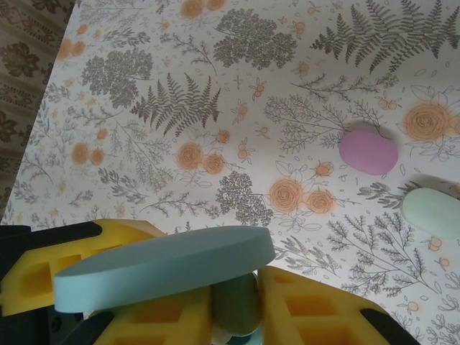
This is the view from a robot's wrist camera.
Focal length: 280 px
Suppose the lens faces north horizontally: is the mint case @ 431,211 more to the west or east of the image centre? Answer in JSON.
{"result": "east"}

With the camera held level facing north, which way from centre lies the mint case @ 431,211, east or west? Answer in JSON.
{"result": "east"}

